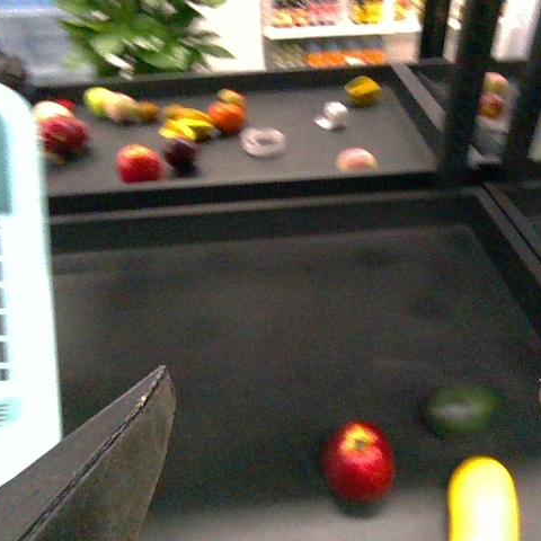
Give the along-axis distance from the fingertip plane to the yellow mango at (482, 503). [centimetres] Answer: 18.6
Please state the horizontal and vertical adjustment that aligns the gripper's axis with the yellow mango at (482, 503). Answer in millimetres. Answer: right by 157 and down by 334
